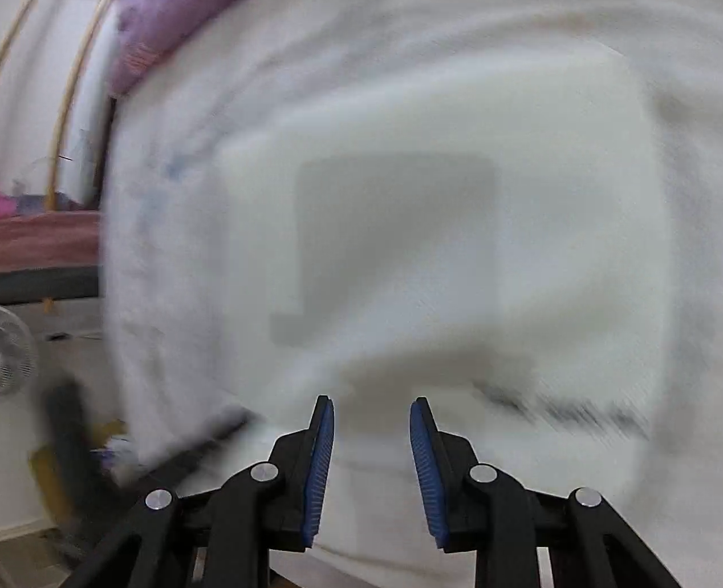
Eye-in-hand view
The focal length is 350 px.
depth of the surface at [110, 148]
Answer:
65 cm
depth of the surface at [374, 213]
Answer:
24 cm
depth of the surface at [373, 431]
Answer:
24 cm
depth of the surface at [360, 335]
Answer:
25 cm
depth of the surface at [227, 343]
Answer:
34 cm
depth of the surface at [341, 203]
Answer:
26 cm
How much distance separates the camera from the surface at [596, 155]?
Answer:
16 cm
